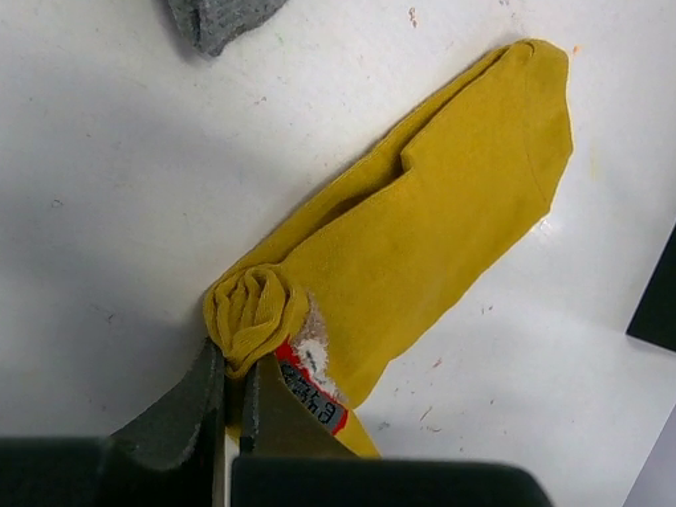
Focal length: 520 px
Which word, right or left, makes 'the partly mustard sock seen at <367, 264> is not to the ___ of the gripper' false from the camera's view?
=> Right.
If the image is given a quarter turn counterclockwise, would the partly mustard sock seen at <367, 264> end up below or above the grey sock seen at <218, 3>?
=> Above.
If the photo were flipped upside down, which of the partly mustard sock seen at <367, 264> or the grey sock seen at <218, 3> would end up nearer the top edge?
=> The partly mustard sock.
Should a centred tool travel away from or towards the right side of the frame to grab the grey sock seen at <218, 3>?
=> Away from.
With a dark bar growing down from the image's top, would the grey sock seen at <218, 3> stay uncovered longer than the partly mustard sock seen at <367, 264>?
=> No.
